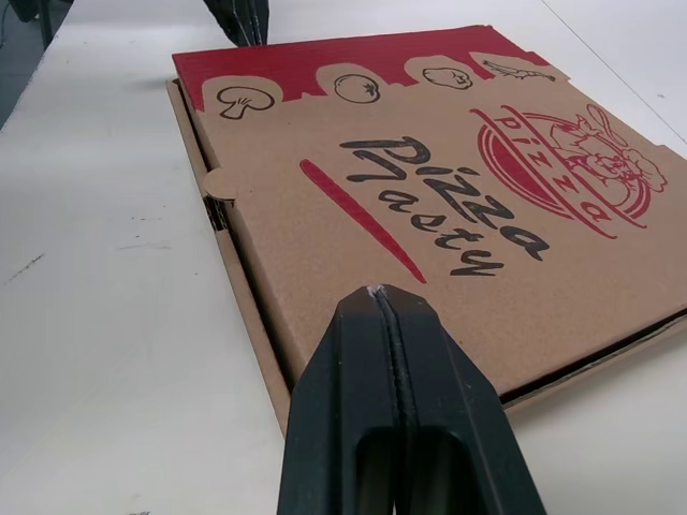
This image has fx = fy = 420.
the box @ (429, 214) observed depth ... 134 mm
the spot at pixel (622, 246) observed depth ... 141 mm
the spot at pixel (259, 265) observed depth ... 114 mm
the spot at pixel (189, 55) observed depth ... 180 mm
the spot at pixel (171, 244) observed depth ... 186 mm
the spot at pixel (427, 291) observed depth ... 115 mm
